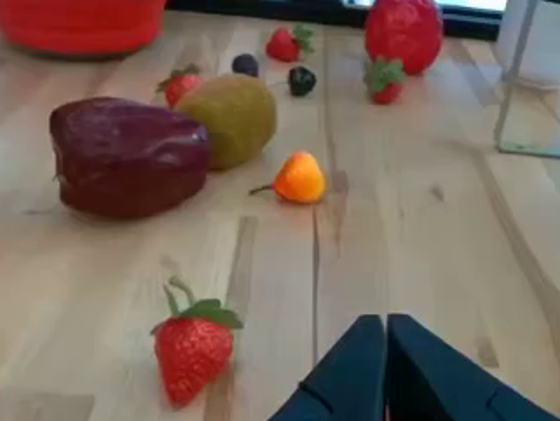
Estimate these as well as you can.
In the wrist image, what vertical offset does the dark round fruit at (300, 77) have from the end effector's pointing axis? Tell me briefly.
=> Go 20 millimeters up.
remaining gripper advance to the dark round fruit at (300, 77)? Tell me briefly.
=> That'd be 407 millimeters.
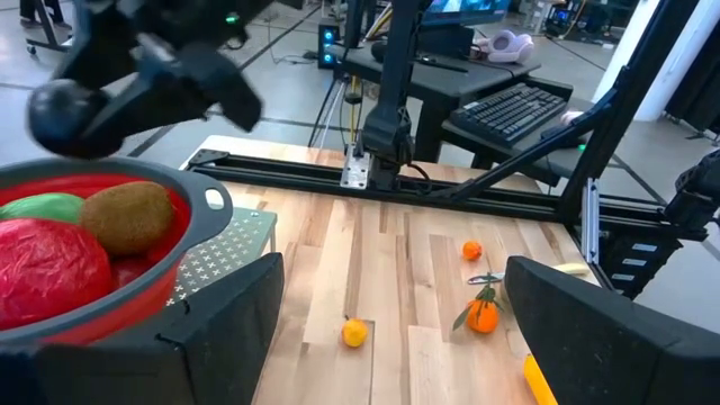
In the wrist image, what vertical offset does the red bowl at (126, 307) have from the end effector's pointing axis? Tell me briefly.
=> Go 79 millimeters down.
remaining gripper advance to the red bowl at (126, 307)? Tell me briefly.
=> That'd be 90 millimeters.
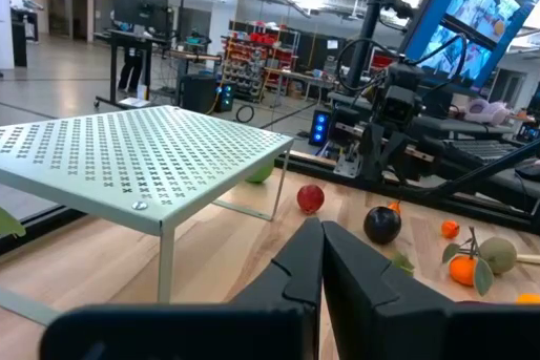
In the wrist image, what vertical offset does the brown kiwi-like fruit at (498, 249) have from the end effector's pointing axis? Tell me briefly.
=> Go 181 millimeters down.
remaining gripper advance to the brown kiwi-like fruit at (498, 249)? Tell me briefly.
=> That'd be 276 millimeters.
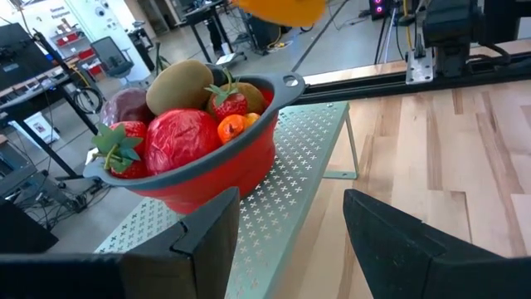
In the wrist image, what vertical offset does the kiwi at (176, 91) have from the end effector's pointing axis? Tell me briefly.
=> Go 23 millimeters up.
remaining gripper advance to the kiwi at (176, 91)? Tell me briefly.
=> That'd be 158 millimeters.
